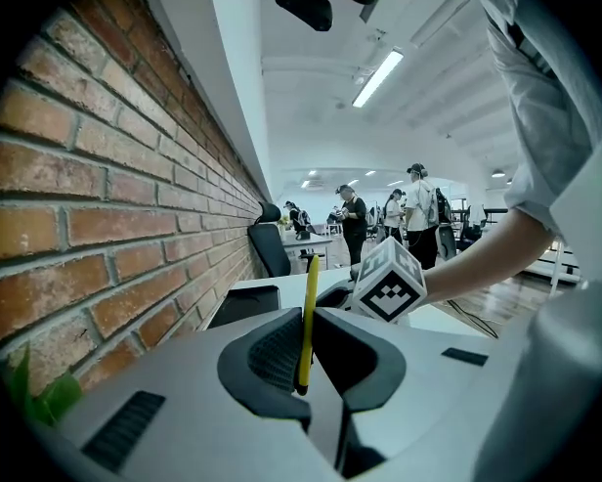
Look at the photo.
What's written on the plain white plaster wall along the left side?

The wall along the left side is brick, not plain white plaster, and I don't see any writing on it.

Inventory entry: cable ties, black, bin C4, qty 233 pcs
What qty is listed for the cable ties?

The entry lists 233 pcs of cable ties.

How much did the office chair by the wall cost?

Can't tell from a photo.

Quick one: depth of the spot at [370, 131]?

2.758 m

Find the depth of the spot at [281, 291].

0.536 m

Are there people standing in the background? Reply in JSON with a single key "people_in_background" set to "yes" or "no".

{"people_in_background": "yes"}

